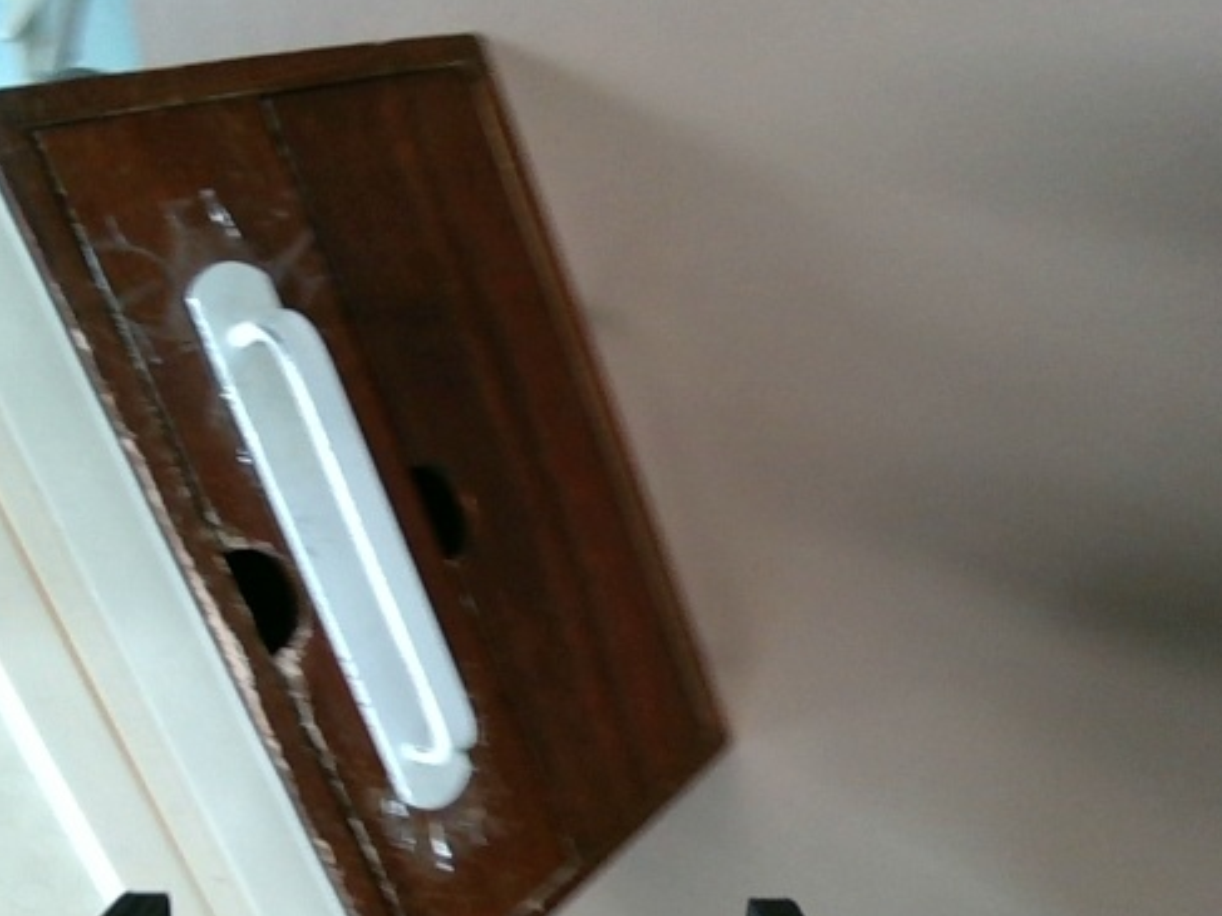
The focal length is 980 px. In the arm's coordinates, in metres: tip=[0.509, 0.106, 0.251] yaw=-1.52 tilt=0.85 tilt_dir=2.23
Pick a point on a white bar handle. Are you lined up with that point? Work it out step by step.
White bar handle: at (334, 540)
Where the gripper would land if it went straight down: (1010, 376)
Error right in the image ≈ -0.160 m
Error up in the image ≈ -0.056 m
Image right, in the arm's axes = (cos(yaw), sin(yaw)) = (cos(-1.52), sin(-1.52)) = (0.051, -0.999)
Image up, in the arm's axes = (-sin(yaw), cos(yaw)) = (0.999, 0.051)
Move = error right × image right + error up × image up = -0.160 × (0.051, -0.999) + (-0.056) × (0.999, 0.051) = (-0.064, 0.157) m
Target = tip + move = (0.509, 0.106) + (-0.064, 0.157) = (0.445, 0.263) m
Distance to move = √((-0.064)² + 0.157²) = 0.170 m
Lined up (within 0.02 m)? 0.170 ≥ 0.02, so no
